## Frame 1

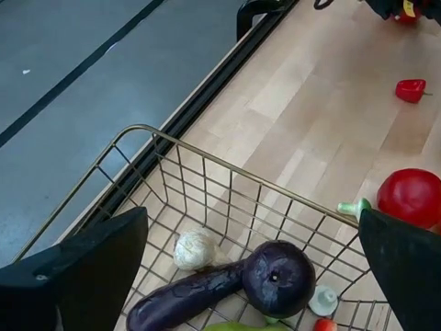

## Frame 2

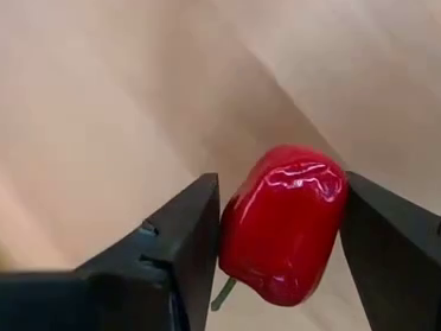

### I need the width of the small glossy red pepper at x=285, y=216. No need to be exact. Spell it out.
Three centimetres

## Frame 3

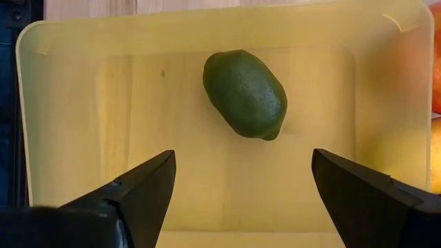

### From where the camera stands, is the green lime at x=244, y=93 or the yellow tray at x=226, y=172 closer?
The green lime

